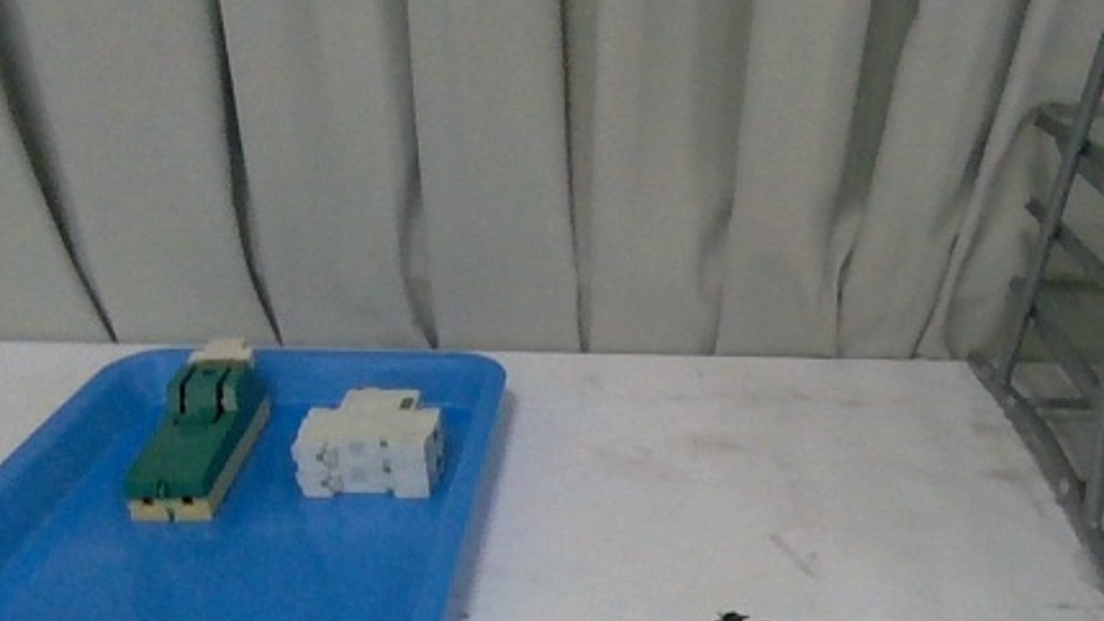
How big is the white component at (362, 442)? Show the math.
Real size ≈ 8.0 cm
Endpoints: (296, 441), (440, 445)
Size in the image = √((440 - 296)² + (445 - 441)²) = 144 px
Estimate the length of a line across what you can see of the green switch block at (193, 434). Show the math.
Real size ≈ 5.5 cm
Endpoints: (163, 419), (245, 460)
Size in the image = √((245 - 163)² + (460 - 419)²) = 92 px
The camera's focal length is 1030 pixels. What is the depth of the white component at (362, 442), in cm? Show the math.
Depth = focal length · real size / size in the image = 1030 · 8.0 / 144 = 57.2 cm
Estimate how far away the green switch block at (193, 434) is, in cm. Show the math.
Depth = focal length · real size / size in the image = 1030 · 5.5 / 92 = 61.6 cm
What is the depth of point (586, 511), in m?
0.579
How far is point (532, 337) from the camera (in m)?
0.736
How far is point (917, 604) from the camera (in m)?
0.512
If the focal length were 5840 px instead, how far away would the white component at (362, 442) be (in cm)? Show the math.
Depth = focal length · real size / size in the image = 5840 · 8.0 / 144 = 324.4 cm
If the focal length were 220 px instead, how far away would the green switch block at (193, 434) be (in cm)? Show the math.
Depth = focal length · real size / size in the image = 220 · 5.5 / 92 = 13.2 cm
